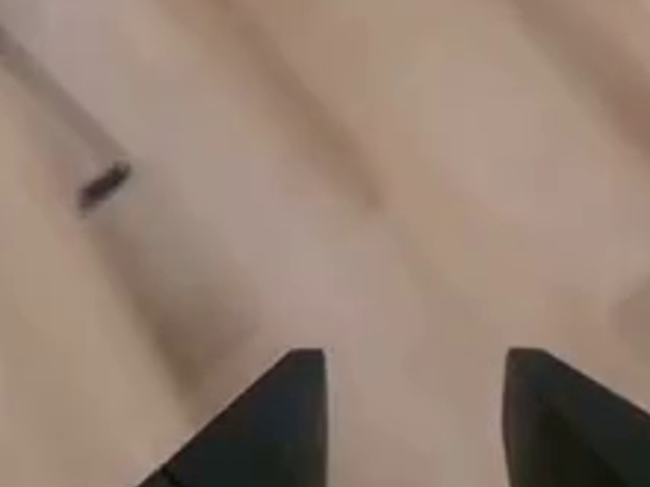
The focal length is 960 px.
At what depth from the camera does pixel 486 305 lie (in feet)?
1.454

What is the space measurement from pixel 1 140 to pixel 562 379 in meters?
0.302

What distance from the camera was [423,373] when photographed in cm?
43.7

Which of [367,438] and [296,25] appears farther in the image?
[296,25]

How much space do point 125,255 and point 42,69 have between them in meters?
0.138

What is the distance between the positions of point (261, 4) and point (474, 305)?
0.711 feet

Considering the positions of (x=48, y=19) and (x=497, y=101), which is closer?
(x=497, y=101)

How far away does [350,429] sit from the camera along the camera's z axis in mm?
435

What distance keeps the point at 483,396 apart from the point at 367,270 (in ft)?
0.270

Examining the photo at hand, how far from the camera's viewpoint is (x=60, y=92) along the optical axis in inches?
21.61

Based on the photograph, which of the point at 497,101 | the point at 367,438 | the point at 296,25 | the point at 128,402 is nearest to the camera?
the point at 128,402

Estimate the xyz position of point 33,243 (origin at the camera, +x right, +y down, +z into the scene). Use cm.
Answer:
(-10.1, 0.0, 33.7)

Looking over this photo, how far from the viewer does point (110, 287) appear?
1.062 feet

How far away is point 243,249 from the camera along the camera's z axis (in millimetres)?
482

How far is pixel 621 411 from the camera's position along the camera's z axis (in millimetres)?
89

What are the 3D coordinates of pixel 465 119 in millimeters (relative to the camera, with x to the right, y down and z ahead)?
(71, -63, 483)

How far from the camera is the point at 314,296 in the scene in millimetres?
465

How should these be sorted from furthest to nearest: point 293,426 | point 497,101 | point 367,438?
point 497,101
point 367,438
point 293,426

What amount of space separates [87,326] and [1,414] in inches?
1.54

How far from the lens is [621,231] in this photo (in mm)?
442

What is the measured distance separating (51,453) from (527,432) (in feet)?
0.782

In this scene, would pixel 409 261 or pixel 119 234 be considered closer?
pixel 409 261

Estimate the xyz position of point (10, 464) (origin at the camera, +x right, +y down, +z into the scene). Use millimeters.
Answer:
(-100, 70, 307)
